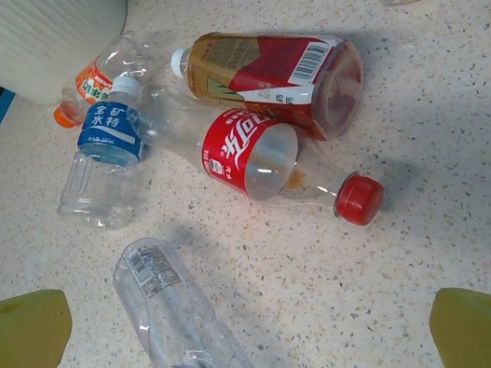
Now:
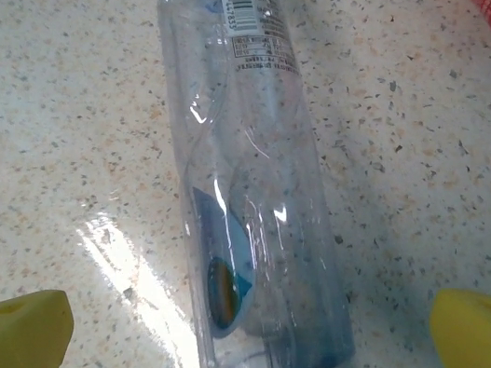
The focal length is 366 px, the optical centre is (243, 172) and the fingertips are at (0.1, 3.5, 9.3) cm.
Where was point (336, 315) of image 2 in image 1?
out of view
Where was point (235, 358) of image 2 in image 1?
out of view
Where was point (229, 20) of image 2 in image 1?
[138, 279]
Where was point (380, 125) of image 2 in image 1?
[248, 271]
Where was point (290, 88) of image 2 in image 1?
[180, 290]
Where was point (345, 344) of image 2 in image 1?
out of view
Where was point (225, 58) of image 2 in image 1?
[143, 296]
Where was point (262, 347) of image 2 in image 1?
out of view
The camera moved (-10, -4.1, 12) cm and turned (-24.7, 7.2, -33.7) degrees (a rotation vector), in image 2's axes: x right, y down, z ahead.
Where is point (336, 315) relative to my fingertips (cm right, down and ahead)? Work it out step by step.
Same point in image 1: out of view, so can't triangulate
Depth ≈ 13.3 cm
Right of the camera = (x - centre x) * depth / focal length = (336 - 243) * 13.3 / 366 = 3.4 cm
Down from the camera = (y - centre y) * depth / focal length = (315 - 172) * 13.3 / 366 = 5.2 cm
Offset = (right, down, depth) - fingertips = (3.4, 5.2, 13.3) - (0.1, 3.5, 9.3) = (3.3, 1.7, 4.0) cm
Would the fingertips close on that exact spot? no
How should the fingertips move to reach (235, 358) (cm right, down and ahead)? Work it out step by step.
Same point in image 1: out of view, so can't triangulate
Depth ≈ 12.1 cm
Right of the camera = (x - centre x) * depth / focal length = (235 - 243) * 12.1 / 366 = -0.3 cm
Down from the camera = (y - centre y) * depth / focal length = (358 - 172) * 12.1 / 366 = 6.1 cm
Offset = (right, down, depth) - fingertips = (-0.3, 6.1, 12.1) - (0.1, 3.5, 9.3) = (-0.4, 2.6, 2.8) cm
Would the fingertips close on that exact spot? no
